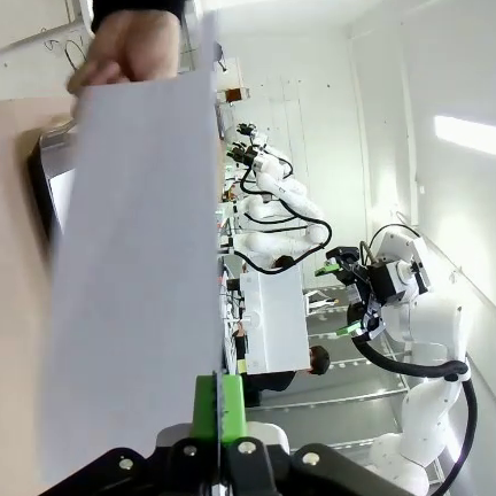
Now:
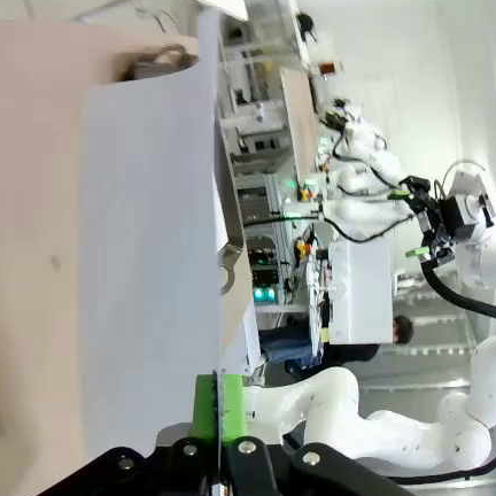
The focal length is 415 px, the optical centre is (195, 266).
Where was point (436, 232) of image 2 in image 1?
[367, 304]
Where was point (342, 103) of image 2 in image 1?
[248, 130]
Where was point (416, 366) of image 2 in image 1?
[333, 381]
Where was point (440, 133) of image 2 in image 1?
[346, 153]
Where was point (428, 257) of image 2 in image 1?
[360, 332]
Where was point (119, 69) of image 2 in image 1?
[26, 151]
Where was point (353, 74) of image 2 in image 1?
[258, 97]
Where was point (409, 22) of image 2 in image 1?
[316, 44]
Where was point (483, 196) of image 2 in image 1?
[417, 264]
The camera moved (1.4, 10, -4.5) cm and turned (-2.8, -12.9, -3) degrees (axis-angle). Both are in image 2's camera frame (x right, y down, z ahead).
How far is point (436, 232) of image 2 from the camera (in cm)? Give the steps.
Match in image 1: (367, 304)
Lens distortion: too large to triangulate
Depth by eye ≈ 57.8 cm
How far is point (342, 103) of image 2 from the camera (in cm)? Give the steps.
Match in image 1: (248, 130)
Lens distortion: too large to triangulate
Depth by eye ≈ 427.2 cm
